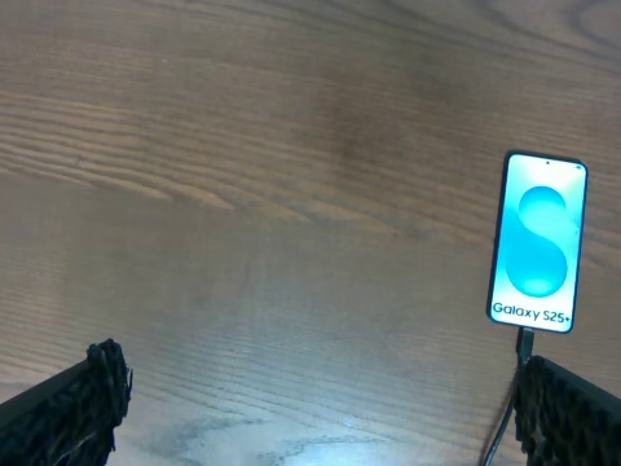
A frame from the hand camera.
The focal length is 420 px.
whats the distance to the phone at (538, 245) from the gripper fingers
0.345m.
